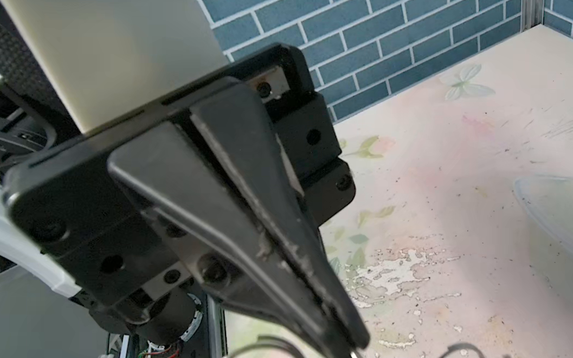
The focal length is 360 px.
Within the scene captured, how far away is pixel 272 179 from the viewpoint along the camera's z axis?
96 mm

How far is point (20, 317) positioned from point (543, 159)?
0.81 meters

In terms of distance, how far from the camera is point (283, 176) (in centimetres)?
9.7

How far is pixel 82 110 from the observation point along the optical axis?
11.9 centimetres

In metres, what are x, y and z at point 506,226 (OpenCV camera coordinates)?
(0.271, 0.056, 0.402)

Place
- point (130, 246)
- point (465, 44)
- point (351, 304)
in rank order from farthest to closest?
1. point (465, 44)
2. point (130, 246)
3. point (351, 304)

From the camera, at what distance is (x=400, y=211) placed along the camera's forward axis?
1.610ft

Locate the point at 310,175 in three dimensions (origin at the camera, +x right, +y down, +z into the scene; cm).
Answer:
(1.1, -0.1, 14.9)

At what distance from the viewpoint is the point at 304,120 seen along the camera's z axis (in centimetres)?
13.7

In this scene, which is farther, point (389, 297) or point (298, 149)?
point (389, 297)

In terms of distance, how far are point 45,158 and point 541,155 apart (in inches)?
20.77

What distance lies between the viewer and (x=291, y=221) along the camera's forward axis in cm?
8.8

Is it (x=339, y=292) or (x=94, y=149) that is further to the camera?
(x=94, y=149)

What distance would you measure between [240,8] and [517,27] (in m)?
0.57

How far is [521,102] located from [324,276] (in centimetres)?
59.5

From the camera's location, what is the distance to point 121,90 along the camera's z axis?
0.12 metres

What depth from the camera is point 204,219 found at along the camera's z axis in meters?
0.09

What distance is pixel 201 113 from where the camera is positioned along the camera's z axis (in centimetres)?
10.9

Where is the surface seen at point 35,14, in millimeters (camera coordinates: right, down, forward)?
(-55, -35, 103)

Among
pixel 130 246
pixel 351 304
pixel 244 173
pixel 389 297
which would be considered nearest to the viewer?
pixel 351 304

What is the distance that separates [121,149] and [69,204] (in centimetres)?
1.8

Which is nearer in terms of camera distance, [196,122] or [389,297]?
[196,122]

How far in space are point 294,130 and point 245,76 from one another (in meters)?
0.02
